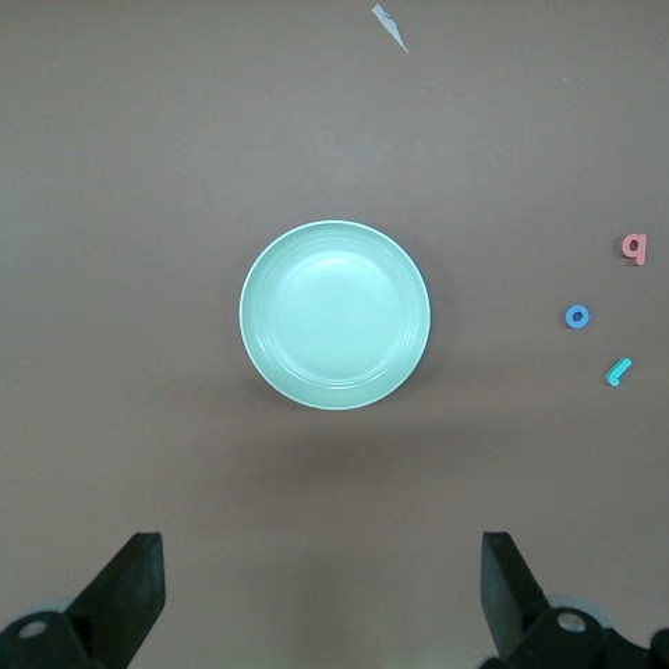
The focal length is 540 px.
What is the depth gap between the gripper fingertips and the green plate at (333, 303), along the approach direction only (centimeters)? Format: JSON
Answer: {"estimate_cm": 42.0}
Where does the green plate at (333, 303) lie vertically with respect to the gripper's line of approach, according to the wrist camera (centimeters)? Format: JSON Use signs: + is up.
Answer: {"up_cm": 6.6}
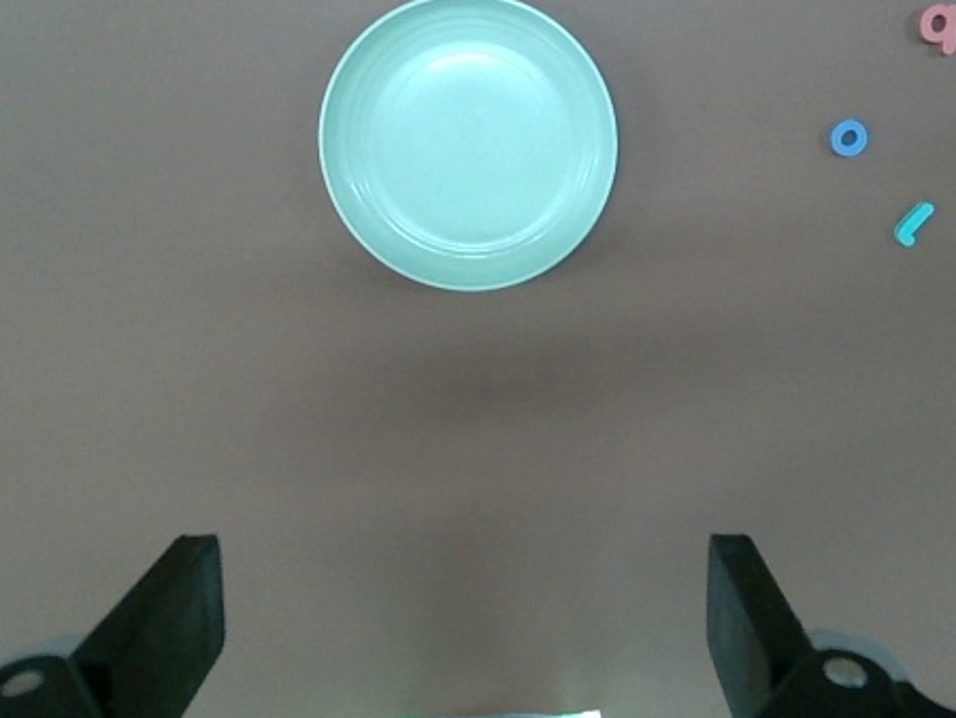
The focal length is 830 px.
What is the depth gap between the gripper fingertips and the green plate at (467, 126), along the approach direction only (centimeters)? Format: JSON
Answer: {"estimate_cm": 40.9}
Where does the green plate at (467, 126) lie vertically with respect to the gripper's line of approach, according to the wrist camera (centimeters)? Format: JSON Count up as positive.
Answer: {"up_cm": 10.5}
